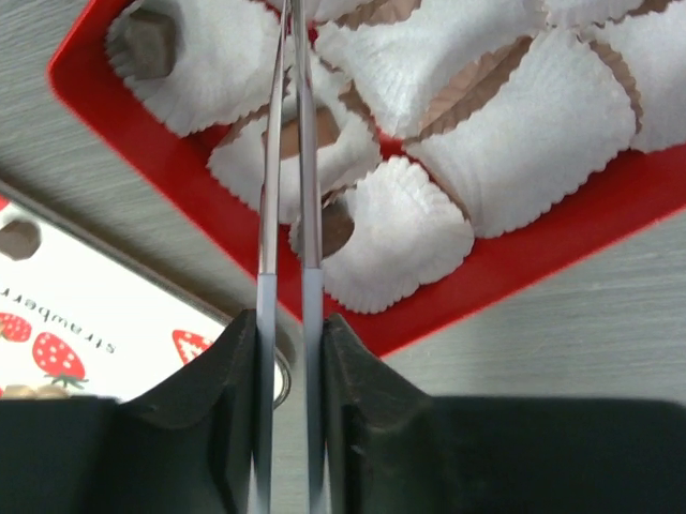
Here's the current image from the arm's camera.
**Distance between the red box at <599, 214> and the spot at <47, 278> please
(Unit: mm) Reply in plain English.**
My estimate is 335 millimeters.

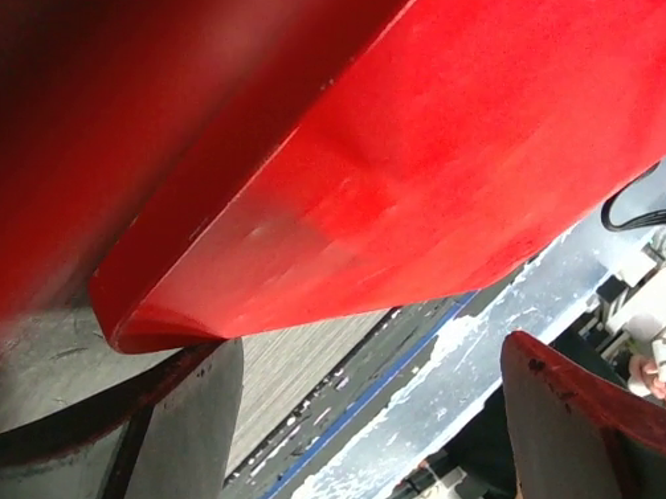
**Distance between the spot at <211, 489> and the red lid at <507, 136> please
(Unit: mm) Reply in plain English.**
My estimate is 98 millimeters.

